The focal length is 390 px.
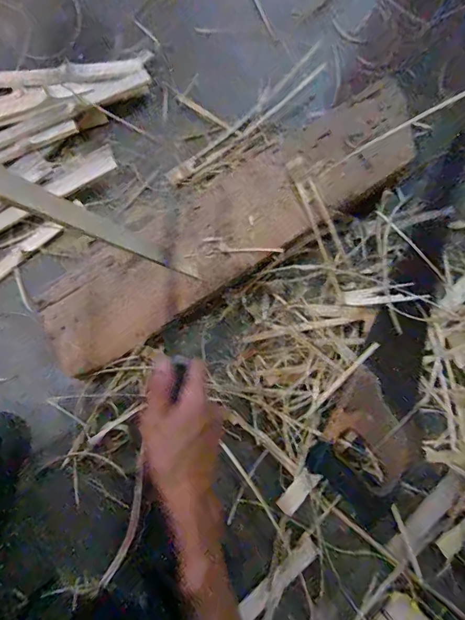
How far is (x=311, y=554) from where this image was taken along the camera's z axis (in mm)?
456

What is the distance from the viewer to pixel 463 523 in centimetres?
46.3

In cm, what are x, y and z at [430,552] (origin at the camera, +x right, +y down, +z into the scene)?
(23.3, 28.5, 45.7)

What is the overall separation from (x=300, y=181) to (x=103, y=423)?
38.9cm

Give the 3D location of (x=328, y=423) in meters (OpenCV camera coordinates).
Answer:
(0.116, 0.138, 0.472)

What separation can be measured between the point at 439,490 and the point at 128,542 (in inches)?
14.58

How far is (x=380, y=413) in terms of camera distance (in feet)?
1.520

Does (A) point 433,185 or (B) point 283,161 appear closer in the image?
(B) point 283,161

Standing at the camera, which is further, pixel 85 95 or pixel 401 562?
pixel 85 95

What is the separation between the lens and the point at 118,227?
0.513 m

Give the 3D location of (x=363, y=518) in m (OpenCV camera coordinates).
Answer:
(0.156, 0.249, 0.463)

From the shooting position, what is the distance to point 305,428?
0.476m

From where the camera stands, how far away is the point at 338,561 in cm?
45.7

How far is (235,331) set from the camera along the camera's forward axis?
1.657 feet

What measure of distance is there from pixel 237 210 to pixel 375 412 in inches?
11.76

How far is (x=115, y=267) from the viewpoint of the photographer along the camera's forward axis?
47.6 cm

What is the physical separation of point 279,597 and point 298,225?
43.9 cm

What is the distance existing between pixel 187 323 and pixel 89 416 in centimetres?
16.8

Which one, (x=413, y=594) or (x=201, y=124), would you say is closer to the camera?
(x=413, y=594)

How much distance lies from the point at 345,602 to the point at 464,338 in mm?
345

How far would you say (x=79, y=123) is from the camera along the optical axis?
53.2 cm
